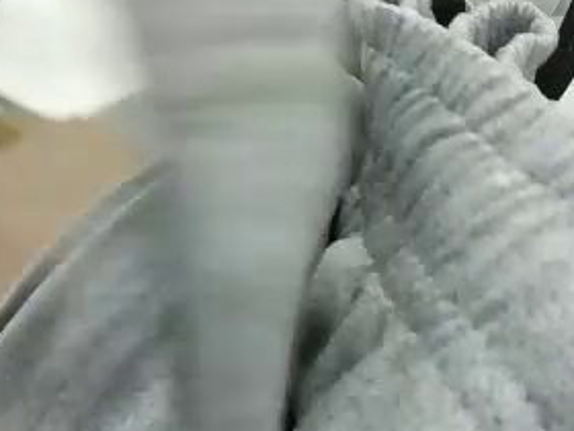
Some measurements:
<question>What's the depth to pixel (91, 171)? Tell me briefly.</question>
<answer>The camera is separated from pixel (91, 171) by 29.4 inches.</answer>
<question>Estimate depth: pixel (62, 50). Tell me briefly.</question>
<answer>From the viewpoint of this photo, pixel (62, 50) is 38.6 inches away.</answer>
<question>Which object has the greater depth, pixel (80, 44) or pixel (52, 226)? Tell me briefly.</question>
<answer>From the camera's viewpoint, the farther of pixel (80, 44) and pixel (52, 226) is pixel (80, 44).</answer>
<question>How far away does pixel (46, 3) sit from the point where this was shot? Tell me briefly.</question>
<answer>Pixel (46, 3) appears at a camera distance of 43.7 inches.</answer>
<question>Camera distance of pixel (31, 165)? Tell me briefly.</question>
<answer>The depth of pixel (31, 165) is 28.0 inches.</answer>
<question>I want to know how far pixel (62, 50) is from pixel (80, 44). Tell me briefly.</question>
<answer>The 3D distance between pixel (62, 50) and pixel (80, 44) comes to 2.1 inches.</answer>
